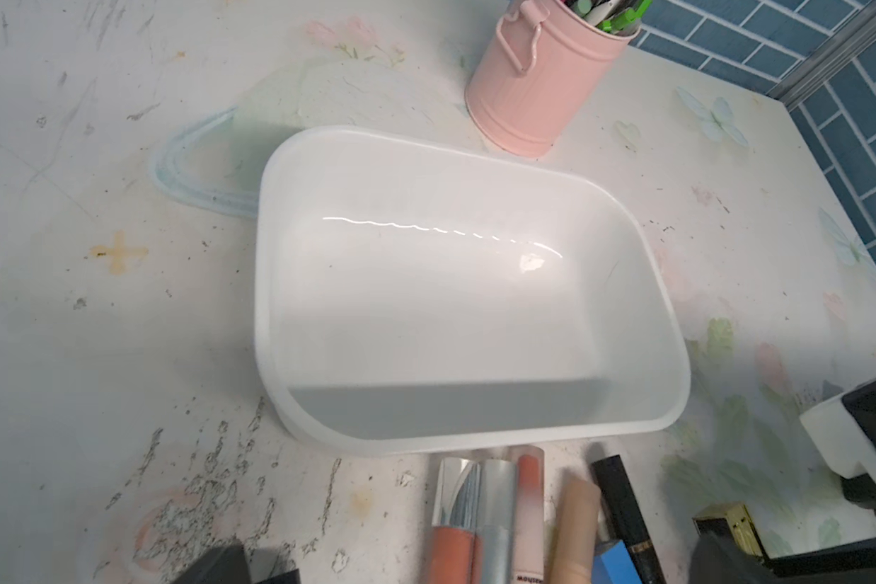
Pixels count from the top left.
Direction to move the pink pen cup @ column 547, row 60 so it's aligned with the gripper (right/left, image frame)? Left
Hey, in this wrist-cam shot, is the lipstick @ column 608, row 470 down or up from the pink pen cup @ column 547, row 60? Down
which direction should the gripper slide sideways so it gets closer to the lipstick @ column 608, row 470? Right
